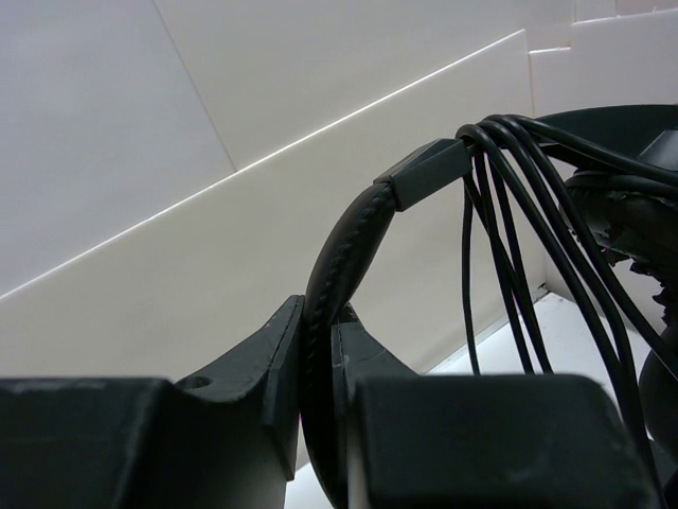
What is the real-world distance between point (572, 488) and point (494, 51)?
2.535 feet

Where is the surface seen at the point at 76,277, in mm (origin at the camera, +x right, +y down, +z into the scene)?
(-329, 21, 510)

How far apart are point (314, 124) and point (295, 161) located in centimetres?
6.0

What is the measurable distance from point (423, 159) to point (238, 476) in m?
0.09

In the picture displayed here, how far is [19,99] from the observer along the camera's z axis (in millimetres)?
440

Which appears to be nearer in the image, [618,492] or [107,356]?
[618,492]

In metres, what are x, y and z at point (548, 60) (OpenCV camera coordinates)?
(0.353, -0.341, 0.702)

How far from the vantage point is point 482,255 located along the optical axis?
2.773ft

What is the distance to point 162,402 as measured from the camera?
0.112 ft

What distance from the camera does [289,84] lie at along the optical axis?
1.821ft

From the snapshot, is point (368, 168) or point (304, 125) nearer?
point (304, 125)

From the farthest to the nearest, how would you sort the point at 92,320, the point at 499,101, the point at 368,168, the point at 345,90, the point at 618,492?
1. the point at 499,101
2. the point at 368,168
3. the point at 345,90
4. the point at 92,320
5. the point at 618,492

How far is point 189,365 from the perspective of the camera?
61.6 centimetres

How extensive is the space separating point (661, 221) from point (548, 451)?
115mm

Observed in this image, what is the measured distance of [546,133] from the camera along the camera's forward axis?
12.0 cm

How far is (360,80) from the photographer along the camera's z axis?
23.46 inches

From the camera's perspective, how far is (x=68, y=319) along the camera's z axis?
520mm

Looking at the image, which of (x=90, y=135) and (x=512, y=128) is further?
(x=90, y=135)

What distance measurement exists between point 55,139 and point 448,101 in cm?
55.0

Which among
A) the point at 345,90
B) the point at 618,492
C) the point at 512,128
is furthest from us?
the point at 345,90

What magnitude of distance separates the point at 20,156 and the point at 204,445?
1.828 feet

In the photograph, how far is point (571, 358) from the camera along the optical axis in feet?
2.60

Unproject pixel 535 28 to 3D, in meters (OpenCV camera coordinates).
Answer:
(0.331, -0.396, 0.700)
